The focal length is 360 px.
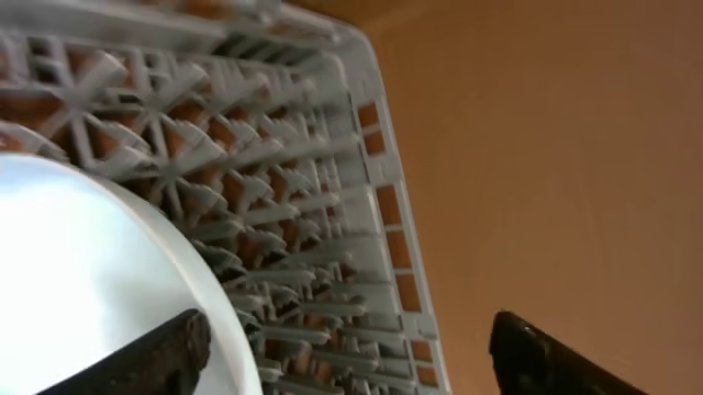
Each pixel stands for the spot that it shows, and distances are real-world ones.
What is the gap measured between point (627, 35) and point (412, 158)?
289 mm

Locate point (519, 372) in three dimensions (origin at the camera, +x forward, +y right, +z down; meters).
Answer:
(0.080, 0.038, 0.040)

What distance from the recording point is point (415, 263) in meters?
0.41

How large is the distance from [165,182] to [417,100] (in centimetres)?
37.7

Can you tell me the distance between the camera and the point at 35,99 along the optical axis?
22.1 cm

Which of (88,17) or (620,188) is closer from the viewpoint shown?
(88,17)

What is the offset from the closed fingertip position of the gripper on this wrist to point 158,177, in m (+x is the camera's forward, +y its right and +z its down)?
(0.183, -0.148, -0.050)

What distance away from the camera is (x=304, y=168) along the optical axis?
399 mm

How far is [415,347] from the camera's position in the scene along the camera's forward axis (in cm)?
42.8

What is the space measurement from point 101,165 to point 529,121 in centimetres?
46.1

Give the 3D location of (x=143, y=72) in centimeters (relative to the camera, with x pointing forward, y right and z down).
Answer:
(26.9, -15.5, -9.4)

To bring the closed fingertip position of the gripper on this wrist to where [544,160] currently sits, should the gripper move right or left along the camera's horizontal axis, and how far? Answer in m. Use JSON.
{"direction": "right", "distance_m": 0.250}

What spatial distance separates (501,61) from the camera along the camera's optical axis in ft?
1.52

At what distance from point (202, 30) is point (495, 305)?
49.5 cm

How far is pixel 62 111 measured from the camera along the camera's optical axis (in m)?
0.23

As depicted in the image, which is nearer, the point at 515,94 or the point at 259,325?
the point at 259,325

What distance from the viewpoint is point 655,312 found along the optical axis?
410mm

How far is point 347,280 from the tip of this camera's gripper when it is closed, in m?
0.34

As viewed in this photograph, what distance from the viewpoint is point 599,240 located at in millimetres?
431

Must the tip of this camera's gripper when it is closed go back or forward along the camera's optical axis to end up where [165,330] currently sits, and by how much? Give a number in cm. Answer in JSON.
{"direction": "back", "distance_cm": 1.8}

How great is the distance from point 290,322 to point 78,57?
0.919ft

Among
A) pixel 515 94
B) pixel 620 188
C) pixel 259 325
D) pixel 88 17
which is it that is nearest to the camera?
pixel 88 17

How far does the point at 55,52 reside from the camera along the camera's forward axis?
0.23 meters

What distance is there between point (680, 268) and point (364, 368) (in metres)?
0.37

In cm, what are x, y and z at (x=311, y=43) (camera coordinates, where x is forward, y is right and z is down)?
(36.8, -3.8, -15.8)

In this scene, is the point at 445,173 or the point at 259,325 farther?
the point at 445,173

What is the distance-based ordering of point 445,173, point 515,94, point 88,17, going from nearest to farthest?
point 88,17 < point 515,94 < point 445,173
